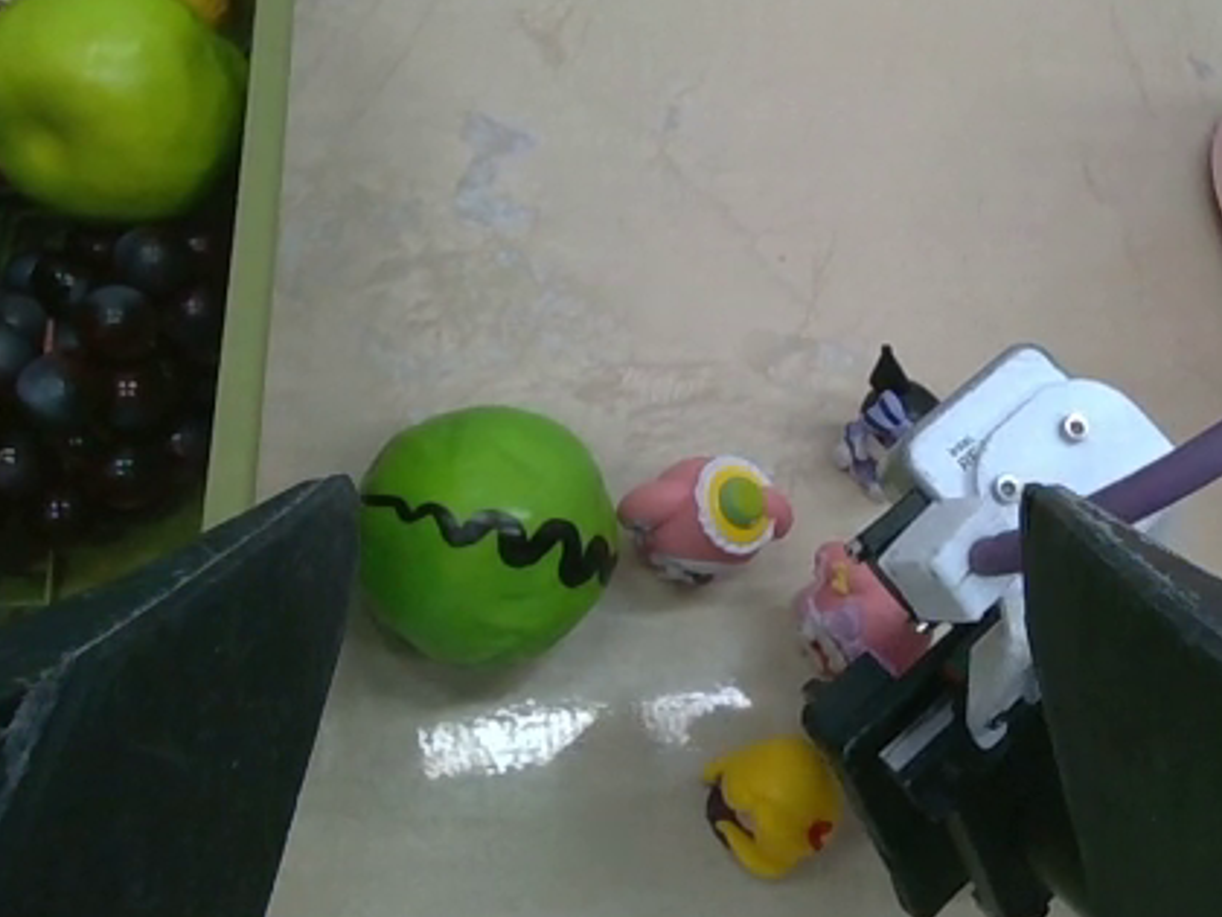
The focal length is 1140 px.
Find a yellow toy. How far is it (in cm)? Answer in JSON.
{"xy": [775, 804], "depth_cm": 33.6}
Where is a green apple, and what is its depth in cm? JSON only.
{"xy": [103, 91], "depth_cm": 30.5}
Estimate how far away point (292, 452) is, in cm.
39.5
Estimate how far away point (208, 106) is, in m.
0.325
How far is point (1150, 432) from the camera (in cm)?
22.7
